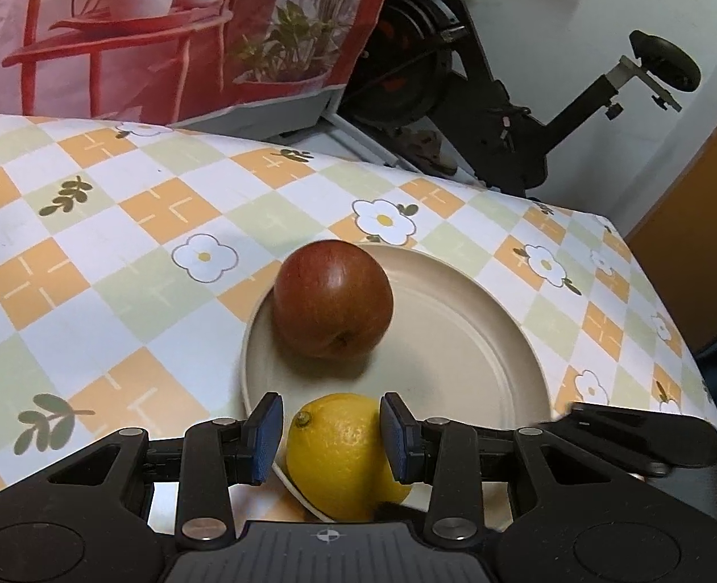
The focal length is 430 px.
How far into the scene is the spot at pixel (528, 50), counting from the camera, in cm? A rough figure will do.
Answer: 114 centimetres
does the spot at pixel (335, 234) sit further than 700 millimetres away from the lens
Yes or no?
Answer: no
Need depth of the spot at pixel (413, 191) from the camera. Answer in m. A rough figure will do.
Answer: 0.40 metres
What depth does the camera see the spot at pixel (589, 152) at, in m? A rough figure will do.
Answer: 1.20 metres
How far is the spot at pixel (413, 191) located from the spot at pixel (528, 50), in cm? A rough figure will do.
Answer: 113 centimetres
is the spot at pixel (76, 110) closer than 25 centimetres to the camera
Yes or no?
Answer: no
